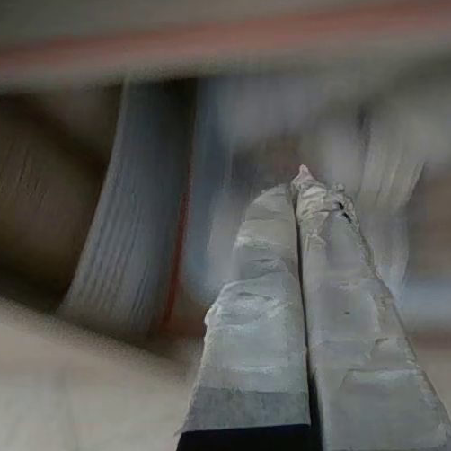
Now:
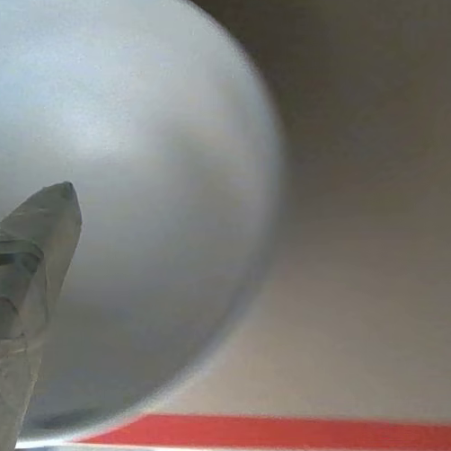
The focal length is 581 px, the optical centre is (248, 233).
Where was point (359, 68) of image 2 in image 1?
out of view
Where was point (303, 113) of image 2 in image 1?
out of view
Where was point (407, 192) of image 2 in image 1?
out of view
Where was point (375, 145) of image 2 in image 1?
out of view
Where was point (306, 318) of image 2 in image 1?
out of view
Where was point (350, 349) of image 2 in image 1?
out of view
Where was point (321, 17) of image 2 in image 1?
out of view
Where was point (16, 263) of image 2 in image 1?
on the gripper
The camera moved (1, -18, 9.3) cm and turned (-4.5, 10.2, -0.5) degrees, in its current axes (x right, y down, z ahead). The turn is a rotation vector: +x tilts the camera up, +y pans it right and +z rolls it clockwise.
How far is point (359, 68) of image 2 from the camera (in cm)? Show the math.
Same point in image 1: out of view, so can't triangulate
Depth ~ 20.9 cm
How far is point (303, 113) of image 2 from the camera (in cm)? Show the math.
Same point in image 1: out of view, so can't triangulate
Depth ~ 20.4 cm
